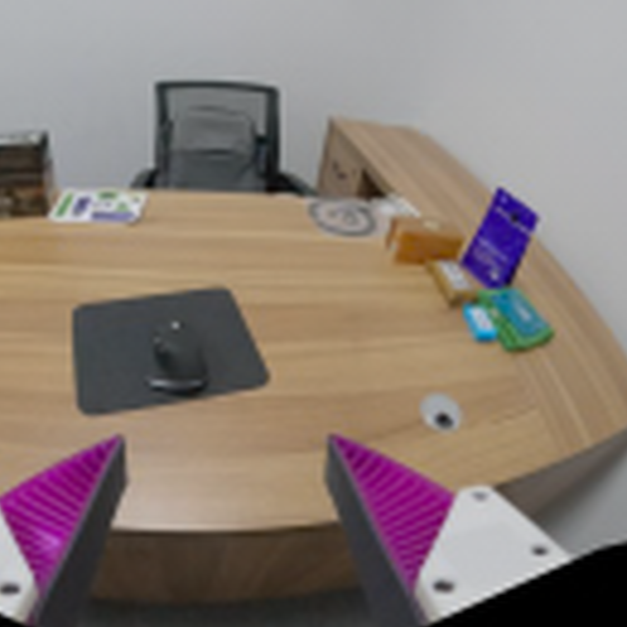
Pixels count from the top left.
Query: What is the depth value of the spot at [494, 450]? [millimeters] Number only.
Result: 556
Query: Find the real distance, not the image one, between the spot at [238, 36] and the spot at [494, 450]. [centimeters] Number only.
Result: 183.8
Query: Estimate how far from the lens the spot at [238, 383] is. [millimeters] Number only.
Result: 552
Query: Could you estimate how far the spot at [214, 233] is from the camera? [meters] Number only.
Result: 0.810
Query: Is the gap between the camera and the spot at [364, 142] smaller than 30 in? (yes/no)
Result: no
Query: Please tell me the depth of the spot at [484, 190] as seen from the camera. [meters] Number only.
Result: 1.357
